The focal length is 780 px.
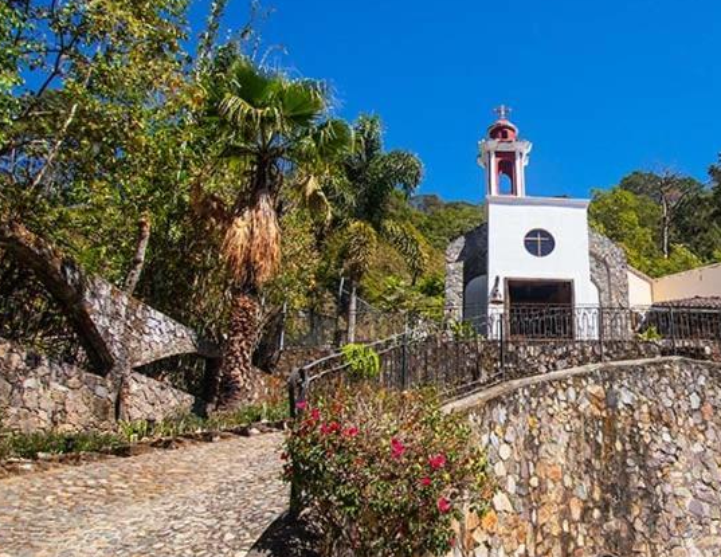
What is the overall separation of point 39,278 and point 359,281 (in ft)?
42.8

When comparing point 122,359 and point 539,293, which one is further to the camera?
point 539,293

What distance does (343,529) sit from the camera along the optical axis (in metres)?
7.19

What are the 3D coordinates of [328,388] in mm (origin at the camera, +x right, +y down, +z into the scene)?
(-367, 1388, 9775)

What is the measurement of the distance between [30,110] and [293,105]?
17.2 feet

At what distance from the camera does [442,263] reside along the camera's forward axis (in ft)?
128

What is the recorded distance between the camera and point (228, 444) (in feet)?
50.3

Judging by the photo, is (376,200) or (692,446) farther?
(376,200)

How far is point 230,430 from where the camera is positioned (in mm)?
16025

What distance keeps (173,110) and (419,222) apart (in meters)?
33.0

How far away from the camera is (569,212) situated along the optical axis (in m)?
28.7

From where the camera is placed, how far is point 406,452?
24.3 ft

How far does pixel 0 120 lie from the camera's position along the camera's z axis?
13.3m

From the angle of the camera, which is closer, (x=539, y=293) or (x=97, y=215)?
(x=97, y=215)

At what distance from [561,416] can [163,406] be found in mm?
10625

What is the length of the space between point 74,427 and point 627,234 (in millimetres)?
38327

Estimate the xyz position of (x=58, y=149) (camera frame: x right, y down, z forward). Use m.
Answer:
(-6.33, -2.69, 18.04)

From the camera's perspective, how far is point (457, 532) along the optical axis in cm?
942

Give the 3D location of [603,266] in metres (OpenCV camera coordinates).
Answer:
(9.52, -0.47, 29.46)

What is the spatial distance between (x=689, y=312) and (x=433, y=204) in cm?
4715

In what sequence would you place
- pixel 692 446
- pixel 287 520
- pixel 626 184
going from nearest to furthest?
pixel 287 520, pixel 692 446, pixel 626 184

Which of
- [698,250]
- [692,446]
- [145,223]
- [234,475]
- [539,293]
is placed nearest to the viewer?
[234,475]

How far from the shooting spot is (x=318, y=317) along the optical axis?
2548 cm
